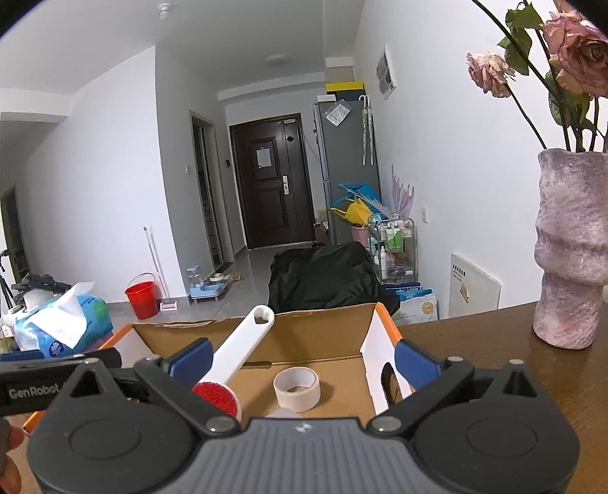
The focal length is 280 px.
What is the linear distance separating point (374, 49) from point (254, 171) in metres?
2.97

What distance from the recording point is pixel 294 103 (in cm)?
390.1

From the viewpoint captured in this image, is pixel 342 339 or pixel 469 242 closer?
pixel 342 339

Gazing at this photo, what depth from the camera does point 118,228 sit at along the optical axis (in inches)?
93.27

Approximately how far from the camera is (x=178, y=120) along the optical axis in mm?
2503

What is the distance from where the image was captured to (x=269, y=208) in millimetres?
4499

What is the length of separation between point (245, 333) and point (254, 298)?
2403 mm

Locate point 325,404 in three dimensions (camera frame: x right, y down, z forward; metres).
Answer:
(0.020, 0.130, 0.262)

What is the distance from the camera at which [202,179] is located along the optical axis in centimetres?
335.7

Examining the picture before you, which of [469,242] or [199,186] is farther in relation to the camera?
[199,186]

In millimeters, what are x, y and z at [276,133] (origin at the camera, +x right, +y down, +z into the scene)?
(-454, -2246, 4114)

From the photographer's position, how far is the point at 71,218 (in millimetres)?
2331

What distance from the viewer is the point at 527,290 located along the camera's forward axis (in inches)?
25.65

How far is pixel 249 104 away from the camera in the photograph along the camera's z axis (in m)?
3.90

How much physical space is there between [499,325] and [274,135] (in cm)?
449.7

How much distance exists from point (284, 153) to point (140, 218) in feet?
8.69

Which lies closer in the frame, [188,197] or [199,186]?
[188,197]
